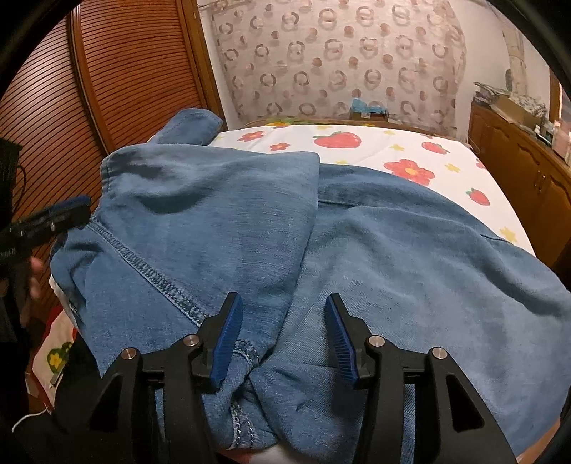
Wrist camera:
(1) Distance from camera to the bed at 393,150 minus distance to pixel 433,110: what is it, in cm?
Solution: About -102.6cm
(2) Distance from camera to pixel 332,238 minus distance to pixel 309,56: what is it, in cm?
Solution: About -122.2cm
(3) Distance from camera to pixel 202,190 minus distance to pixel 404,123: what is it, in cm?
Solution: About -134.5cm
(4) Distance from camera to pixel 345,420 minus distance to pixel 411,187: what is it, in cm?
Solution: About -10.5cm
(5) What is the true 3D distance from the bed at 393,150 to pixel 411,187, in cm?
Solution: About 15.9cm
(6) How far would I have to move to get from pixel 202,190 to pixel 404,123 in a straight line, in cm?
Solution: About 202.5cm
